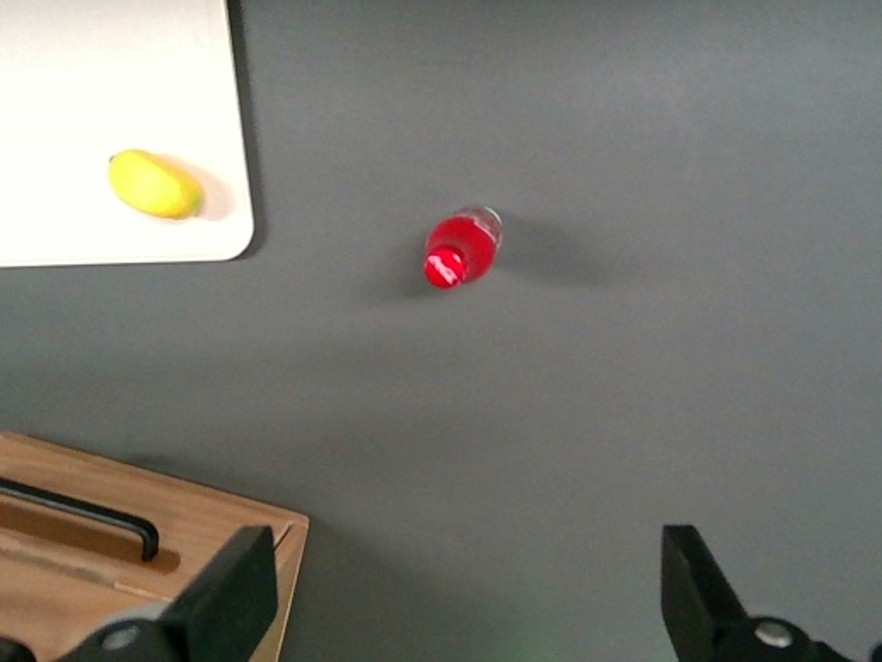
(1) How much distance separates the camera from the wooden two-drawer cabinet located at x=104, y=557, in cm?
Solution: 55
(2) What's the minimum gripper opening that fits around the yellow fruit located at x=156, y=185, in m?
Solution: 0.05
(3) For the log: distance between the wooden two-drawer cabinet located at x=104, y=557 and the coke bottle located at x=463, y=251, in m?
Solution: 0.41
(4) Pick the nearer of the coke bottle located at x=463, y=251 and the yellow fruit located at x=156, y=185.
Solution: coke bottle
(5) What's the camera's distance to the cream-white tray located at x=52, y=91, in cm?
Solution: 59
